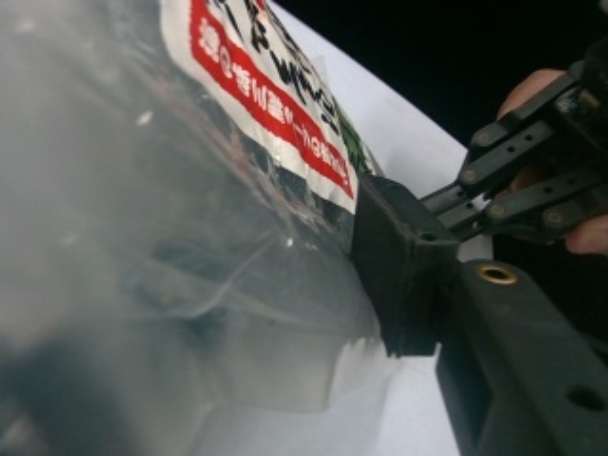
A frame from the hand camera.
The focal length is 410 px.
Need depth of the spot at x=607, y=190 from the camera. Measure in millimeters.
189

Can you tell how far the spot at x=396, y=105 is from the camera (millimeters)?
371

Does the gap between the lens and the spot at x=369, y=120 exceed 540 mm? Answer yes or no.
no

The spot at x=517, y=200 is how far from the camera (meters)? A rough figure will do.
0.20

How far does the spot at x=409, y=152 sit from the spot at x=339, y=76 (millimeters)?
86

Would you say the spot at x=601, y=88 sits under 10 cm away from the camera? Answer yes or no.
no

